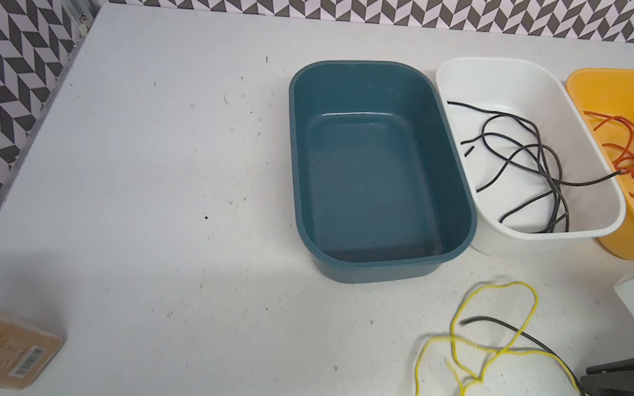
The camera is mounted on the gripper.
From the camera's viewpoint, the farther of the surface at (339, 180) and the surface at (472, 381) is the surface at (339, 180).
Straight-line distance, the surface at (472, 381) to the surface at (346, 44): 486 millimetres.
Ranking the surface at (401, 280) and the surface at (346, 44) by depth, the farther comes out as the surface at (346, 44).
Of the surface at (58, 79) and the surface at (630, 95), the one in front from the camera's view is the surface at (630, 95).
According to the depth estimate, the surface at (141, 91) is 469 millimetres from the camera.
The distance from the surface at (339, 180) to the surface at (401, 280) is 131 millimetres.
